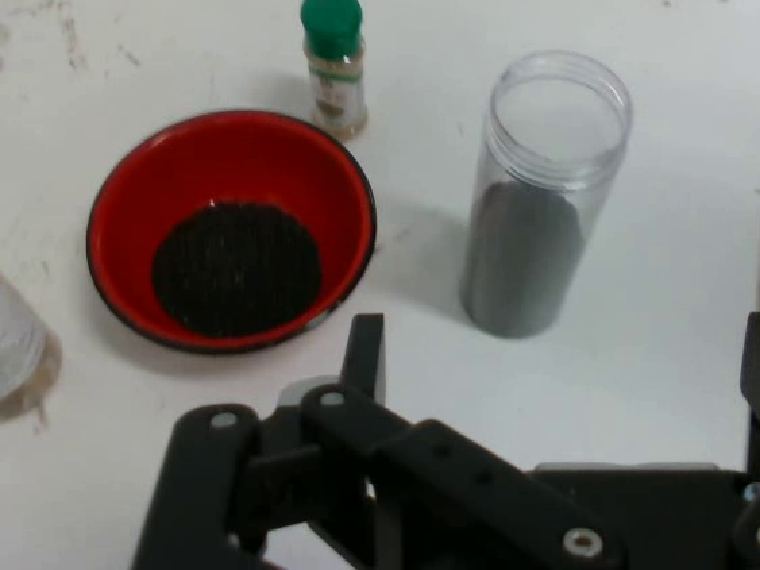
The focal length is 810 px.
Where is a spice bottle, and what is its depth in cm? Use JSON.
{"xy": [331, 12], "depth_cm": 47.5}
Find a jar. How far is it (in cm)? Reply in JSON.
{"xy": [556, 130], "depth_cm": 36.0}
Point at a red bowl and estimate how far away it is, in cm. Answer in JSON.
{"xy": [257, 157], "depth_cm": 50.7}
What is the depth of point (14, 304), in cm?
41.3
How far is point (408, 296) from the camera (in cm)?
50.5
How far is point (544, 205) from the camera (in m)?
0.36
